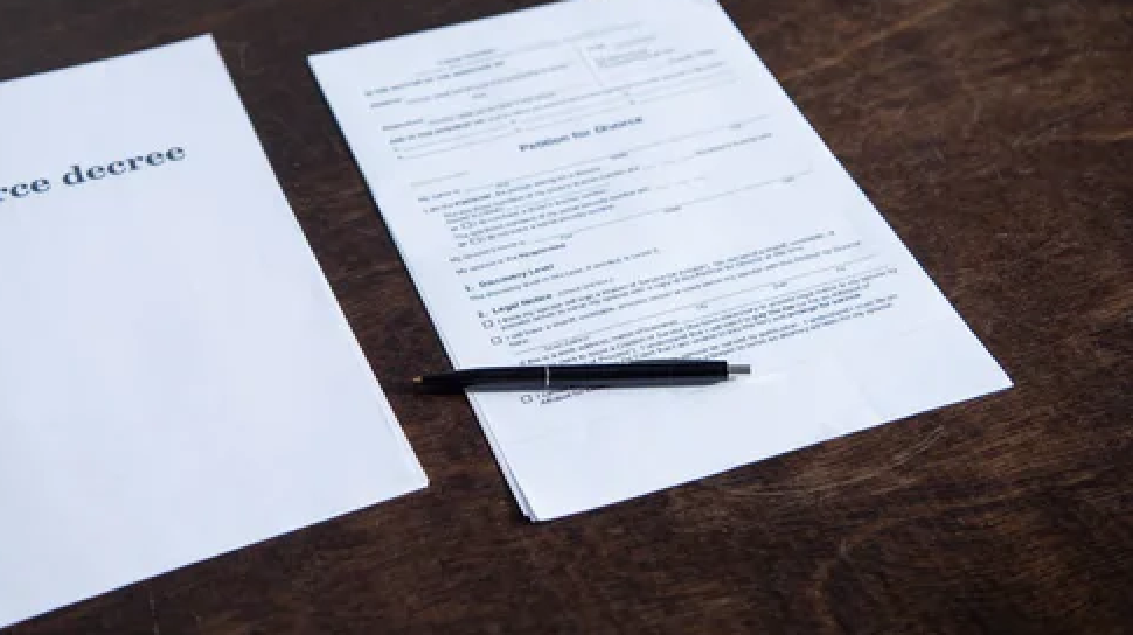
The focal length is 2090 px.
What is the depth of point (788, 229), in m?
0.934
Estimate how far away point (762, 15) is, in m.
1.031
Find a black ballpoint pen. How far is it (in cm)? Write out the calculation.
Location: (582, 377)
Endpoints: (414, 381), (748, 370)
Span in pixels = √((748 - 414)² + (381 - 370)²) = 334 px
Physical span ≈ 13.9 cm
Distance from the camera = focal length · physical span / span in pixels = 2090 · 13.9 / 334 = 87.0 cm
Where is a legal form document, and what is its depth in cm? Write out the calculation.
Location: (641, 239)
Endpoints: (346, 50), (907, 414)
Span in pixels = √((907 - 346)² + (414 - 50)²) = 669 px
Physical span ≈ 29.6 cm
Distance from the camera = focal length · physical span / span in pixels = 2090 · 29.6 / 669 = 92.5 cm
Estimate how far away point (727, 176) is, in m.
0.955
